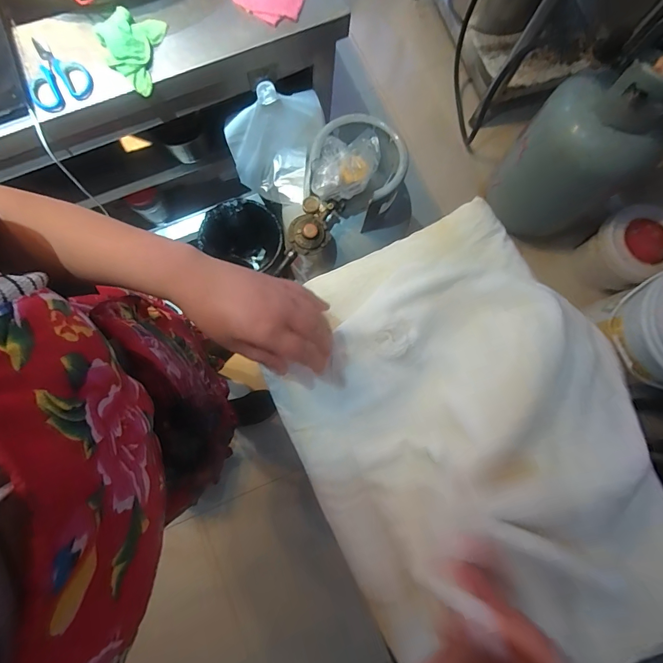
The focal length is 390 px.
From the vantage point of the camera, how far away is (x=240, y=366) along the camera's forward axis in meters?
1.347

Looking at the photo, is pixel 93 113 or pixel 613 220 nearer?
pixel 93 113

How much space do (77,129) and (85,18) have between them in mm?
198

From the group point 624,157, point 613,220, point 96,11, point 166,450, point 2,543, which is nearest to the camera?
point 2,543

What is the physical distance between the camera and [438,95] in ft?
5.595

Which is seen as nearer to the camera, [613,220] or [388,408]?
[388,408]

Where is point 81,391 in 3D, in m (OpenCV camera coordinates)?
(-0.155, 0.037, 0.235)

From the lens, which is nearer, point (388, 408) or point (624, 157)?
point (388, 408)

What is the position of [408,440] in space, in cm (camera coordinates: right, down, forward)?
(8.5, 12.2, 46.3)

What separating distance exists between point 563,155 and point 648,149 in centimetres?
18.1

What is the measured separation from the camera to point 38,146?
0.644 metres

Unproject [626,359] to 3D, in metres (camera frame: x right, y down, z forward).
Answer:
(0.830, 0.074, 1.196)

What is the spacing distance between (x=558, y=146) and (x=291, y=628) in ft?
5.567

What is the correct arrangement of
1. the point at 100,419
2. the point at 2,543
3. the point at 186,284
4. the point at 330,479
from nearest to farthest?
the point at 2,543 → the point at 100,419 → the point at 186,284 → the point at 330,479

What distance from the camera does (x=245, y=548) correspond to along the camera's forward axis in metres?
1.361

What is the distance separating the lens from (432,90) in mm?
1717

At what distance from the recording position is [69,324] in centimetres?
24.9

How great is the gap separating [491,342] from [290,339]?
24.4 centimetres

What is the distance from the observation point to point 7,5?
24.01 inches

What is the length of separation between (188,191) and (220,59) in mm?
644

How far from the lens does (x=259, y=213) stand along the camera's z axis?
115.5 cm

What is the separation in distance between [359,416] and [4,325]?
0.349 meters

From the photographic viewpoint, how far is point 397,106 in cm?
187.9
